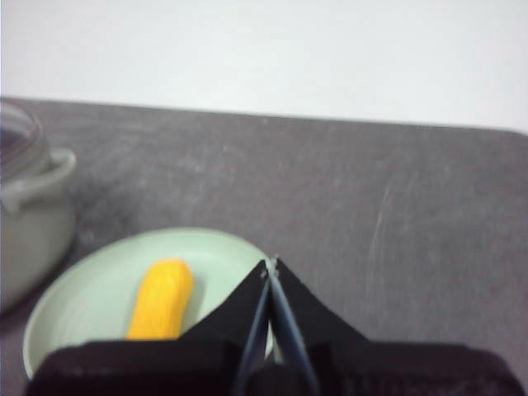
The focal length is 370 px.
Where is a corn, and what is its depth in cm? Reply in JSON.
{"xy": [161, 299], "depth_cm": 29.3}
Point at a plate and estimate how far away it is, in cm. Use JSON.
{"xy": [83, 289], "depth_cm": 33.5}
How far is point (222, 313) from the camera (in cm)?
9.0
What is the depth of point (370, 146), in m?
0.642
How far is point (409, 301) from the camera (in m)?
0.341
